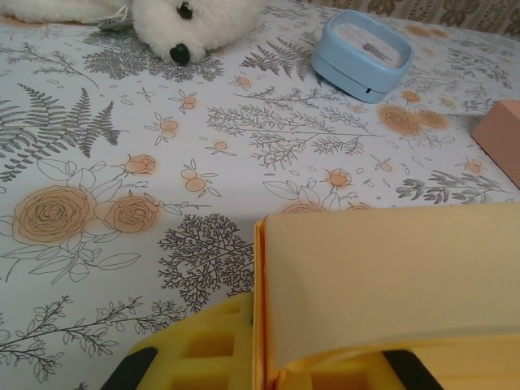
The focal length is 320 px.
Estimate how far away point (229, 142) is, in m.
0.238
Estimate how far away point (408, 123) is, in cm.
30.3
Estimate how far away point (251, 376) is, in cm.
5.4
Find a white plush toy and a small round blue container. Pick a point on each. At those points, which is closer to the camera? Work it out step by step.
White plush toy: pixel (179, 28), depth ≈ 26.4 cm
Small round blue container: pixel (344, 65), depth ≈ 29.3 cm
Comparison: 26.4 < 29.3
Answer: white plush toy
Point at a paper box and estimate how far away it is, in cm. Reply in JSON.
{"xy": [497, 133], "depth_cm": 28.4}
